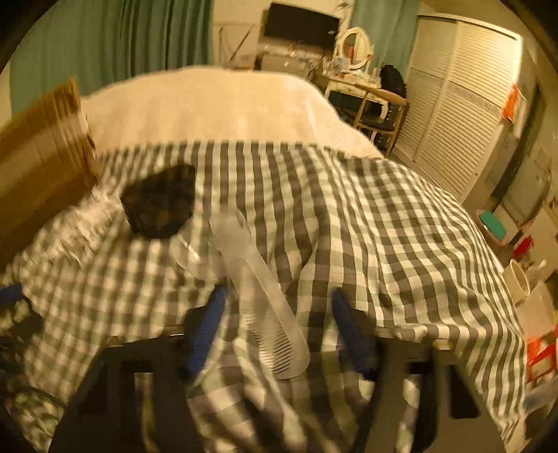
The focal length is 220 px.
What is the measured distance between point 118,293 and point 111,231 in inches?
2.83

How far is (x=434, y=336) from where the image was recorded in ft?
0.326

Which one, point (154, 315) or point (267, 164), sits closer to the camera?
point (154, 315)

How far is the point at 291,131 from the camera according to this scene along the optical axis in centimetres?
33.5

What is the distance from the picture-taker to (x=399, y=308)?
0.416 ft

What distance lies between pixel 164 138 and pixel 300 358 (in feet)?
1.022

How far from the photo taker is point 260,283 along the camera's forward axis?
14.1 cm

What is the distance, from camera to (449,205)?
0.198 m

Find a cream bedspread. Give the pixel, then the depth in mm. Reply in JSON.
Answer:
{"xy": [216, 105], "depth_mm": 335}

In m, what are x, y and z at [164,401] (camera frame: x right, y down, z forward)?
(-0.033, 0.048, 0.040)

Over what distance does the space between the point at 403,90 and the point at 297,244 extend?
105.33 inches

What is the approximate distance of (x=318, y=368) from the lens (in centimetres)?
9.9

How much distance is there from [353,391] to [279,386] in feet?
0.132

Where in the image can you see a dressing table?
[363, 91]

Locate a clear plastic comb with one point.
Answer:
(265, 307)

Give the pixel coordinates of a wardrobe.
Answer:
[460, 98]

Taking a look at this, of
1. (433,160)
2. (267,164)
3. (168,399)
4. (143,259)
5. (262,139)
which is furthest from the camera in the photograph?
(433,160)

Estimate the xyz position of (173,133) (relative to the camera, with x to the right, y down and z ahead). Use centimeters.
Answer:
(-15.6, -14.9, 26.6)

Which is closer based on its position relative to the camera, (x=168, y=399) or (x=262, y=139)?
(x=168, y=399)

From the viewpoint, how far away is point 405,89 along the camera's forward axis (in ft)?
5.736

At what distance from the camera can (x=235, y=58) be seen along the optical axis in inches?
60.11
